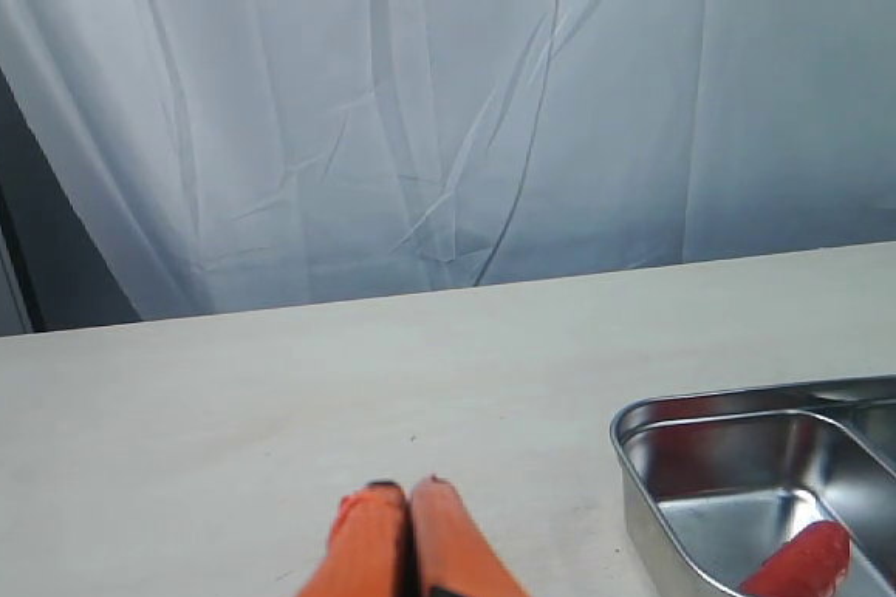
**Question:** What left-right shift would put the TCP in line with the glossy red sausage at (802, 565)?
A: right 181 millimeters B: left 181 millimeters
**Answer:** A

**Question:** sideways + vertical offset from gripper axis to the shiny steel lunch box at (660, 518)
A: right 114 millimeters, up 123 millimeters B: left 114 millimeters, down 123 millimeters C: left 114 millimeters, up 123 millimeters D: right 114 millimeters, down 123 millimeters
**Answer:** D

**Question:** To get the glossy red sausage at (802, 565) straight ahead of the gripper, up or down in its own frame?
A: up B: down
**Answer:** B

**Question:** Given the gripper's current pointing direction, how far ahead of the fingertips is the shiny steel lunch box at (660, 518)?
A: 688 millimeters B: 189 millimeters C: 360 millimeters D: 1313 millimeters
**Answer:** B

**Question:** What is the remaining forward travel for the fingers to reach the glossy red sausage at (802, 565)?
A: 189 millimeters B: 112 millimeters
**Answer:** A

